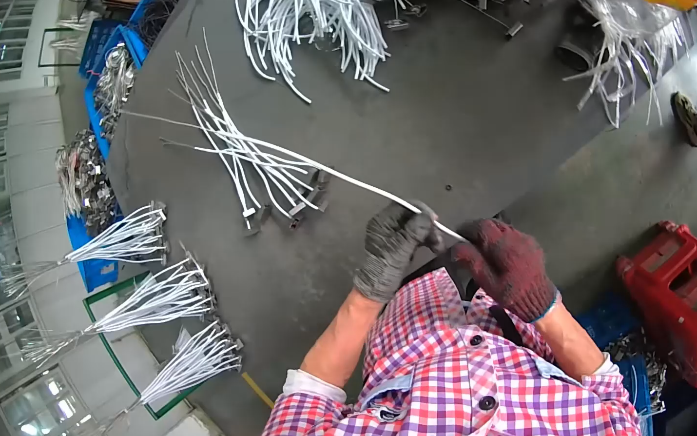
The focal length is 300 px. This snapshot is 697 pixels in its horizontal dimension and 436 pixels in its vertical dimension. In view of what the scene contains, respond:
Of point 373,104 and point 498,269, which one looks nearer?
point 498,269

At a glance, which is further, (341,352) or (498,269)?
(341,352)

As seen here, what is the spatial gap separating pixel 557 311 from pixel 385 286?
20.7cm

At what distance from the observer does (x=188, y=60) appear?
62.0 cm

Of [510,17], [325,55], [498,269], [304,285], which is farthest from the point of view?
[304,285]

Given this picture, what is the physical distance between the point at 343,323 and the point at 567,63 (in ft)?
1.674

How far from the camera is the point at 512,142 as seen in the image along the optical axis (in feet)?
1.326

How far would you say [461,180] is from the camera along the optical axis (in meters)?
0.449

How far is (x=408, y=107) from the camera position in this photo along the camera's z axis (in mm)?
457

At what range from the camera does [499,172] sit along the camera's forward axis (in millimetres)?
421

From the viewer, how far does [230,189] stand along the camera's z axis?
0.623 meters

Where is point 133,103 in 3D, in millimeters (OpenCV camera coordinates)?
(-724, -388, 759)

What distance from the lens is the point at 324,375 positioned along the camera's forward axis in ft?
1.150

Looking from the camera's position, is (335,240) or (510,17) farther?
(335,240)

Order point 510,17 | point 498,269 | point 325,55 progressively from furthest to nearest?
point 325,55 > point 510,17 > point 498,269

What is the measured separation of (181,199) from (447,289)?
2.226ft

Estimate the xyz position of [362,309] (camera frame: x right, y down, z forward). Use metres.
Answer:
(0.016, 0.110, 0.350)

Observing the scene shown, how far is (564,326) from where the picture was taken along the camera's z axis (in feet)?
0.857

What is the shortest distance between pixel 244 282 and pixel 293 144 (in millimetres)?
343

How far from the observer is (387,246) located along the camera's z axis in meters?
0.326

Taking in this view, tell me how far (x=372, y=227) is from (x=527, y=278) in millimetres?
184

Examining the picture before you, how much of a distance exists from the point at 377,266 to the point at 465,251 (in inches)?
3.90

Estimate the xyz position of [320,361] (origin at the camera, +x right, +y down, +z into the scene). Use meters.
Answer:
(-0.038, 0.183, 0.353)
